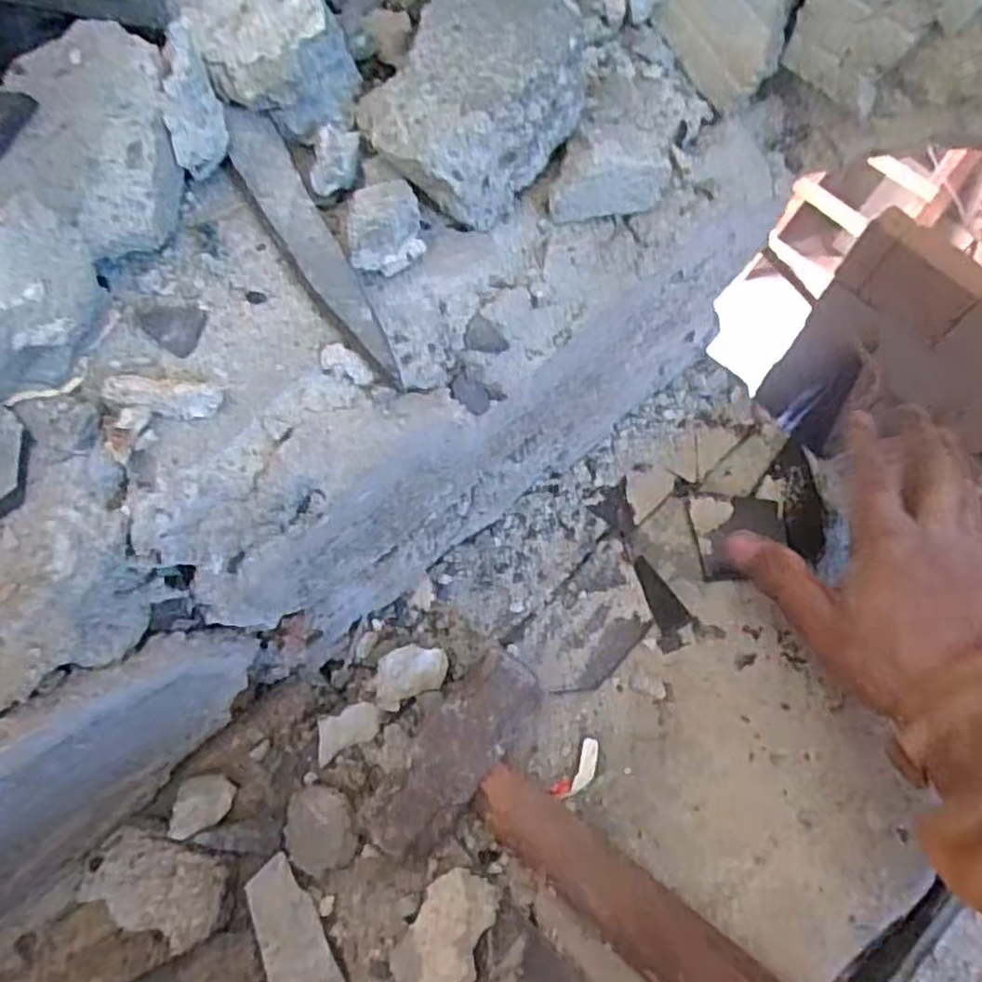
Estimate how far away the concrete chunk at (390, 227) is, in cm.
24.5
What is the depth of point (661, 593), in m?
0.39
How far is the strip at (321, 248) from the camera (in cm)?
24.5
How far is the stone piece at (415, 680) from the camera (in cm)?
35.6
